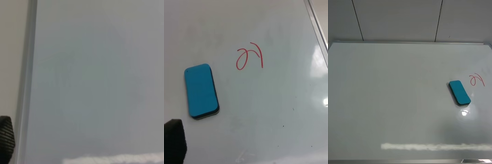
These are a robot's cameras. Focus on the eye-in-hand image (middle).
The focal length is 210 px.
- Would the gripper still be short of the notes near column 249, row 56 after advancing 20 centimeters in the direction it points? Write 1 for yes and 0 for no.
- 1
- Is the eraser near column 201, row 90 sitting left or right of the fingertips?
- left
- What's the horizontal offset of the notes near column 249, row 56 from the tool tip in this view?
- 4.4 centimeters to the left
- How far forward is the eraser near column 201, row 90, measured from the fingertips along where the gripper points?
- about 26.6 centimeters
